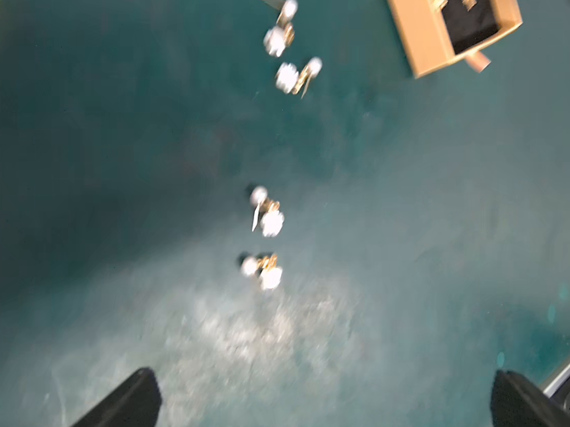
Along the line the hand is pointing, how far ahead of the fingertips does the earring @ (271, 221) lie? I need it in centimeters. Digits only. 9.6
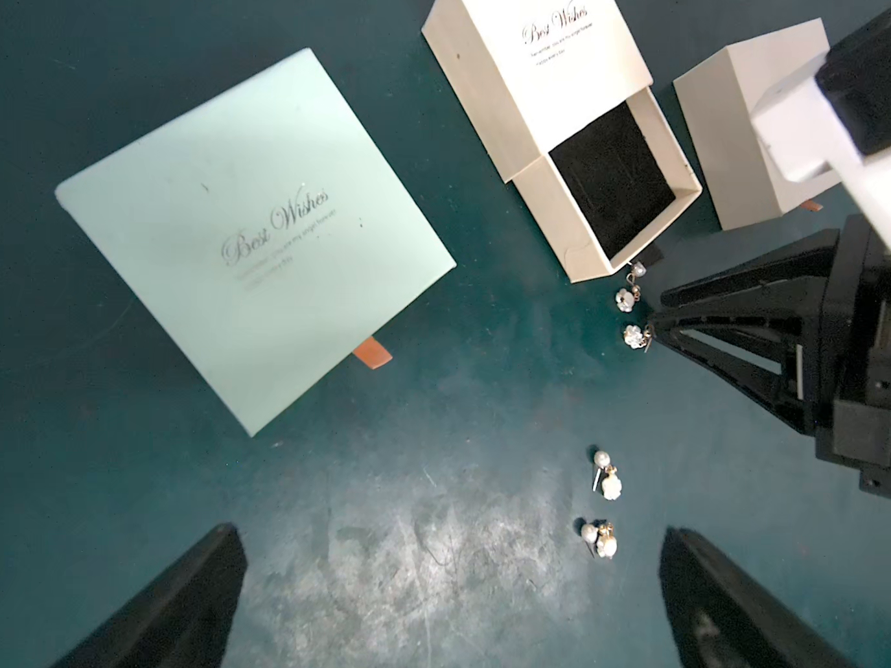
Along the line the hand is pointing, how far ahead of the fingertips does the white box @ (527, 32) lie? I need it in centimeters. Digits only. 15.4
